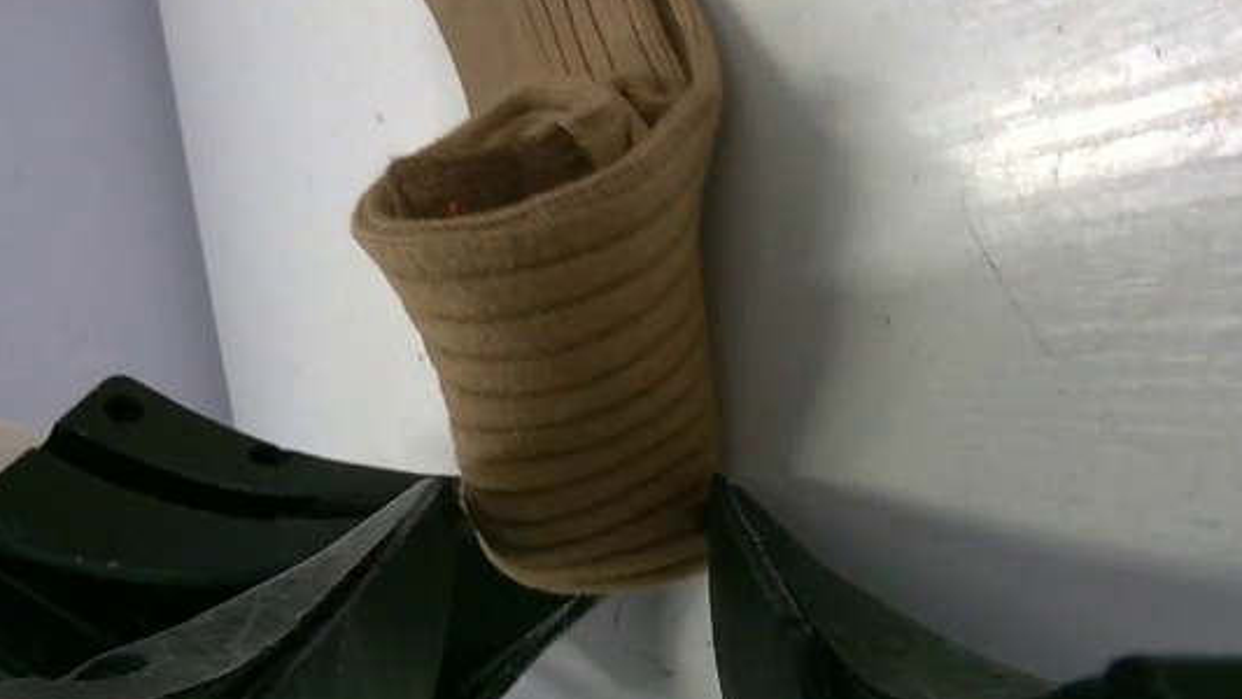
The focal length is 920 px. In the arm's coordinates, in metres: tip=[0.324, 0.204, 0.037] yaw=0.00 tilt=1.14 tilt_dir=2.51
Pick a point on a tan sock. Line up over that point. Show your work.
Tan sock: at (537, 236)
Where the gripper would land: (716, 475)
Error right in the image ≈ 0.010 m, ignoring height (the point only appears left of the landing spot because of the viewpoint)
Error up in the image ≈ 0.045 m
Image right, in the arm's axes = (cos(yaw), sin(yaw)) = (cos(0.00), sin(0.00)) = (1.000, 0.000)
Image up, in the arm's axes = (-sin(yaw), cos(yaw)) = (0.000, 1.000)
Move = error right × image right + error up × image up = 0.010 × (1.000, 0.000) + 0.045 × (0.000, 1.000) = (0.010, 0.045) m
New position = tip + move = (0.324, 0.204) + (0.010, 0.045) = (0.334, 0.249) m
Length of the move = √(0.010² + 0.045²) = 0.046 m
Lined up to begin with (within 0.02 m)? 0.046 ≥ 0.02, so no
